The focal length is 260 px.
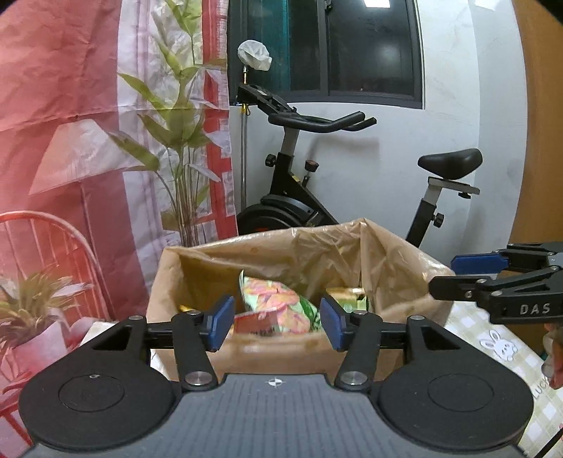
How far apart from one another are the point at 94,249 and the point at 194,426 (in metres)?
0.558

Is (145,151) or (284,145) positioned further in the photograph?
(284,145)

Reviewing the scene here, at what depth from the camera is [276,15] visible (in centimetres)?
114.5

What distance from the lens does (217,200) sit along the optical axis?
2.583ft

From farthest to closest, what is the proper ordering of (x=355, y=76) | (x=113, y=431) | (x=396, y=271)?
(x=355, y=76) → (x=396, y=271) → (x=113, y=431)

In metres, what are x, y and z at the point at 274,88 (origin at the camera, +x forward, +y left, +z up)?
(1.291, 0.000, 0.832)

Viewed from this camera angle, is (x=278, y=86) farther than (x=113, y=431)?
Yes

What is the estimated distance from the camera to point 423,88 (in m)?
0.855

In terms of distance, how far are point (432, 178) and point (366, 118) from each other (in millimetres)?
444

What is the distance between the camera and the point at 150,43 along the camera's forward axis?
0.432 metres

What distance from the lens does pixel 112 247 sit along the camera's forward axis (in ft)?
1.656

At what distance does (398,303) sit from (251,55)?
52.28 inches

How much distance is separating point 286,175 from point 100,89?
2.461ft

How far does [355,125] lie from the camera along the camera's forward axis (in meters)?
1.001

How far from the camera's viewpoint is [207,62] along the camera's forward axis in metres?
0.603

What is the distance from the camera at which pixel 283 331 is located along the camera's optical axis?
271 mm

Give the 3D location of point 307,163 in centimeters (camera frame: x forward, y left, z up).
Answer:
(94.7, -12.2, 28.0)
